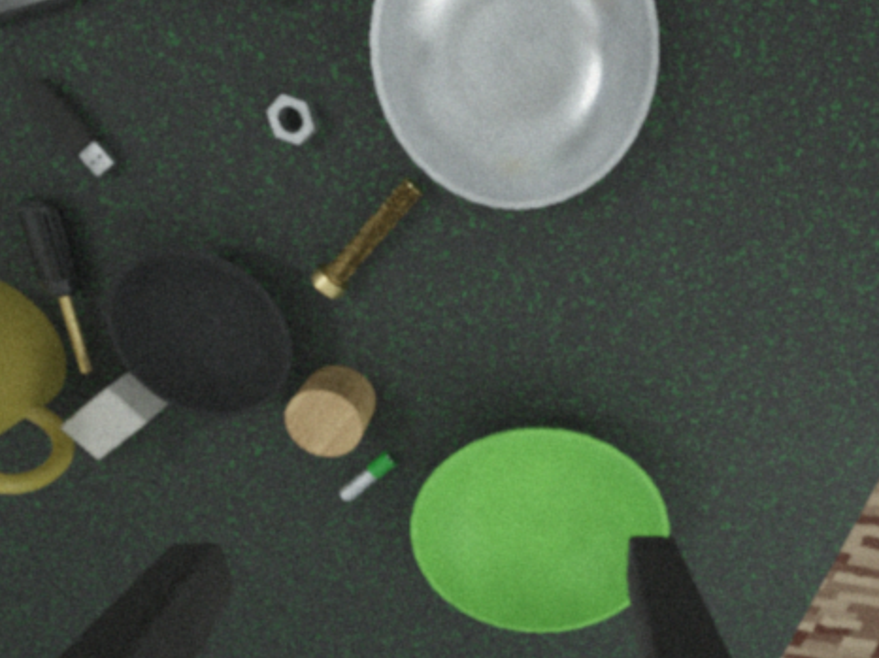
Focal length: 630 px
To line the gripper up with the bolt, it needs to move 7.0 centimetres to the left.
Laterally, the battery lies away from the gripper tips by 8.7 centimetres to the left.
Lining the jaws up with the bowl at 515,65 requires a translation of 0.8 centimetres to the right and 6.7 centimetres up.
The sideways and vertical offset from the gripper's axis to the nut is 10.6 centimetres to the left and 4.3 centimetres up.
Along where the gripper points, the separation between its tips and the cylinder is 23.0 centimetres.
The estimated depth of the nut from the camera is 30.4 centimetres.
